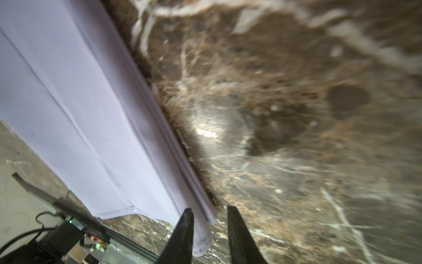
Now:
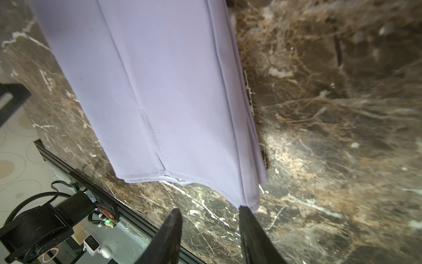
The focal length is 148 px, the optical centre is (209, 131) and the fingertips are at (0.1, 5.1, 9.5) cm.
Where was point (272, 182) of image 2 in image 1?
[225, 216]
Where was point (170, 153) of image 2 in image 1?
[132, 194]
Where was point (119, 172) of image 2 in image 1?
[93, 211]
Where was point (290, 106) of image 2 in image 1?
[221, 159]
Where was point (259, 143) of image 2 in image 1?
[204, 187]
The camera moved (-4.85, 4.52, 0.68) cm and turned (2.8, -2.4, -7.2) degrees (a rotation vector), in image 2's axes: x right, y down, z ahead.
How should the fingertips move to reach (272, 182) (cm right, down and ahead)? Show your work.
Same point in image 1: (225, 216)
Lens distortion: small
Corrected for the turn = (225, 216) rotated by (-2.8, 2.4, 7.2) degrees = (220, 228)
Shift in x = 220 - 272 = -52 px
Pixels from centre = 220 - 209 = 11 px
Depth = (focal length × move right - pixels from centre × move ahead) / shift = (148 × (-4.85) - 11 × 0.68) / (-52) = (-717.8 - 7.48) / (-52) = -725.28 / (-52) = 13.9 cm
Right of the camera ≈ 5.9 cm
Down from the camera ≈ 4.5 cm
From the fingertips = (right, down, depth) - fingertips = (5.9, 4.5, 13.9) - (0.1, 5.1, 9.5) = (5.8, -0.6, 4.4) cm
Would closing now pinch that exact spot? no
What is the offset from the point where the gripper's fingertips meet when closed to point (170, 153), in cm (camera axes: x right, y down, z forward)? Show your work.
Same point in image 1: (132, 194)
Lens distortion: small, but non-square pixels can throw off triangulation
Depth by eye ≈ 17.3 cm
Right of the camera = (x - centre x) × depth / focal length = (170 - 209) × 17.3 / 148 = -4.6 cm
Down from the camera = (y - centre y) × depth / focal length = (153 - 131) × 17.3 / 148 = 2.6 cm
From the fingertips = (right, down, depth) - fingertips = (-4.6, 2.6, 17.3) - (0.1, 5.1, 9.5) = (-4.7, -2.5, 7.8) cm
Would closing now pinch that exact spot? no
